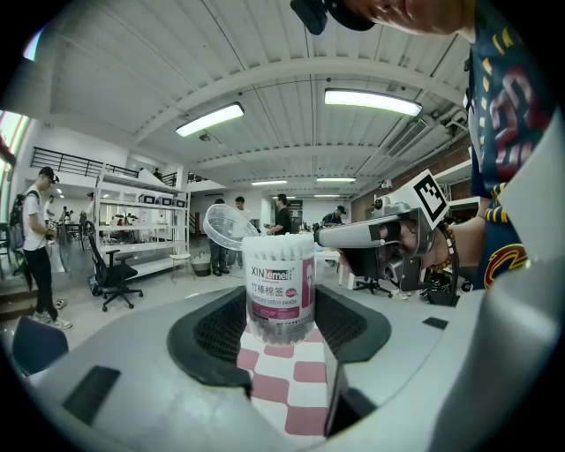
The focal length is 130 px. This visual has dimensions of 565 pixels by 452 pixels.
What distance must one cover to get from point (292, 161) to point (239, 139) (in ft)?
5.431

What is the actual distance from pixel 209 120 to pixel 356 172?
174.38 inches

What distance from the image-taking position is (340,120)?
183.0 cm

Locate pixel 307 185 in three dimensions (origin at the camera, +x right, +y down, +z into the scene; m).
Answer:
(1.131, -1.560, 5.378)

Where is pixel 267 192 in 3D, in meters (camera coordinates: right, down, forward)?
(-0.603, -1.368, 5.896)

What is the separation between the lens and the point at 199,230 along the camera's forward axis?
5.494m

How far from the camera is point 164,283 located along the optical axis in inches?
72.18

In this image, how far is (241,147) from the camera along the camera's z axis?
2.847 m

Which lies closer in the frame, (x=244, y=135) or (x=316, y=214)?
(x=244, y=135)

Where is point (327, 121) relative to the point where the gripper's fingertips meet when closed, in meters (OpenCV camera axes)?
(0.794, -1.810, 1.791)

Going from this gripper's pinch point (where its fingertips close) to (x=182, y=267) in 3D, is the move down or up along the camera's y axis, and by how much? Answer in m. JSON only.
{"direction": "down", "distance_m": 1.035}

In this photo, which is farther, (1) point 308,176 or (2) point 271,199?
(2) point 271,199

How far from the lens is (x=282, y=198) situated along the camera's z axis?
2.643 metres

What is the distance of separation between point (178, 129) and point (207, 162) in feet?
6.744

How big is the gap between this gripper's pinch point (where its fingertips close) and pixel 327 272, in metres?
3.177

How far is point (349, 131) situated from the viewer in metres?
2.075

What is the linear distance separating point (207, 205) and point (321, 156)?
5185mm

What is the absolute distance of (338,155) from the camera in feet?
10.148

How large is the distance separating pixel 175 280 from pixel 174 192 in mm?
2020

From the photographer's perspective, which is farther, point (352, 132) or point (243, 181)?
point (243, 181)

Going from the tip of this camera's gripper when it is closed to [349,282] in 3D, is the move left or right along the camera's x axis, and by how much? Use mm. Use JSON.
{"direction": "right", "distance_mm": 892}

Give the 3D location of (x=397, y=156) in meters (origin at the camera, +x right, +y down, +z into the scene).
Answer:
(2.582, -1.469, 2.195)

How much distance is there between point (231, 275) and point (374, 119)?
4.031 metres

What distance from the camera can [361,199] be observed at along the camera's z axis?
513.4 cm

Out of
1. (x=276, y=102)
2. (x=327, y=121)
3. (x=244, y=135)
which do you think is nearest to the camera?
(x=276, y=102)

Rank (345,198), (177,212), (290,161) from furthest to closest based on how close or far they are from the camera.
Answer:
(345,198) > (290,161) > (177,212)

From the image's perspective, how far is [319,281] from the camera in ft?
8.049
